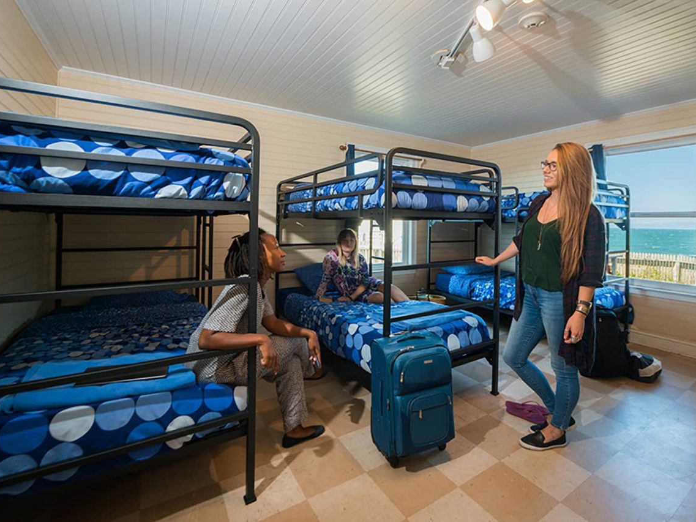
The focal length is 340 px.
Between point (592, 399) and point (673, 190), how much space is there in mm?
2844

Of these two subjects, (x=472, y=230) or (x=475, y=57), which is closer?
(x=475, y=57)

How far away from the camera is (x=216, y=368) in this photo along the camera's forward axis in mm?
1725

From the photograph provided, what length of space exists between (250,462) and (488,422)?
1575 mm

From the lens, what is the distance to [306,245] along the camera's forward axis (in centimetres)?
444

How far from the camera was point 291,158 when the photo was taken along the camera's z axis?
4316 millimetres

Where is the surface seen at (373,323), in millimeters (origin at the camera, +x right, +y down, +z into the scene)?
(200, 473, 2583)

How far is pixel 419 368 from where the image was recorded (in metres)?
1.83

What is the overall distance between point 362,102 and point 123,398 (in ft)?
11.7

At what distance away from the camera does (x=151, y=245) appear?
372cm

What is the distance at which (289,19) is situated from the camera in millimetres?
2376

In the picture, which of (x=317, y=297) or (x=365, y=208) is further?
(x=317, y=297)

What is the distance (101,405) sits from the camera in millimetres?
1459

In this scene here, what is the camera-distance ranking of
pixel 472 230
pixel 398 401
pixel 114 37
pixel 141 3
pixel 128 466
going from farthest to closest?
1. pixel 472 230
2. pixel 114 37
3. pixel 141 3
4. pixel 398 401
5. pixel 128 466

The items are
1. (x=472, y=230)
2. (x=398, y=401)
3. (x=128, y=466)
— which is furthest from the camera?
(x=472, y=230)

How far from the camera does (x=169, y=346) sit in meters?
2.25

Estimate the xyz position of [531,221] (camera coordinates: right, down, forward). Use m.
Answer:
(1.11, -0.24, 2.02)

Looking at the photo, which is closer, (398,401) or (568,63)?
(398,401)

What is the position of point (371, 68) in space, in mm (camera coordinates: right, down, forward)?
(215, -1725, 3051)

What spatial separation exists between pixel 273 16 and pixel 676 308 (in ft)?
16.0

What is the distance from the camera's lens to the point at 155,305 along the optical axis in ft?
10.8

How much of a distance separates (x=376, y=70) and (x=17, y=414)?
3260mm

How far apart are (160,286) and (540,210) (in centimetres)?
206
